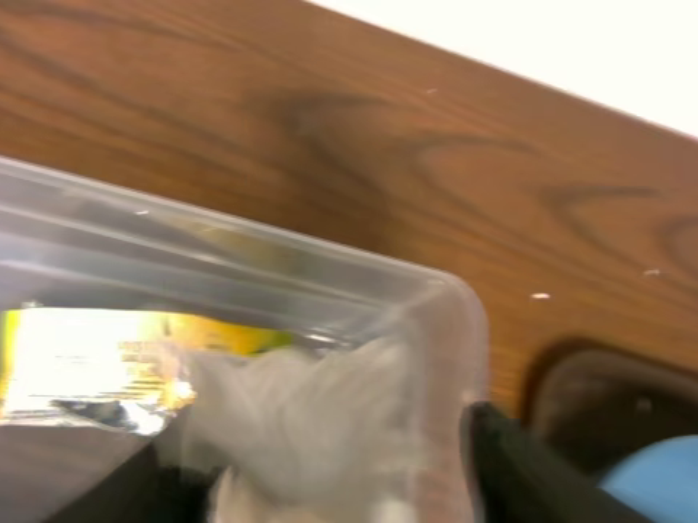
Query: Estimate how far from the lens the spot at column 653, row 207 is. Answer in a sentence.
Result: The estimated depth of the spot at column 653, row 207 from the camera is 35.8 cm.
Query: Estimate depth: the spot at column 663, row 176. Answer in a sentence.
Result: Seen from the camera, the spot at column 663, row 176 lies at a depth of 37.1 cm.
Query: I'd like to know which is nearer the camera: the spot at column 162, row 196 or the spot at column 493, row 456. Answer in a sentence.
Result: Looking at the spot at column 162, row 196 and the spot at column 493, row 456, the camera sits closer to the spot at column 493, row 456.
Query: What distance is there between the spot at column 663, row 176 and the spot at column 422, row 395? Answer in a sentence.
Result: The real-world distance between the spot at column 663, row 176 and the spot at column 422, row 395 is approximately 27.2 cm.
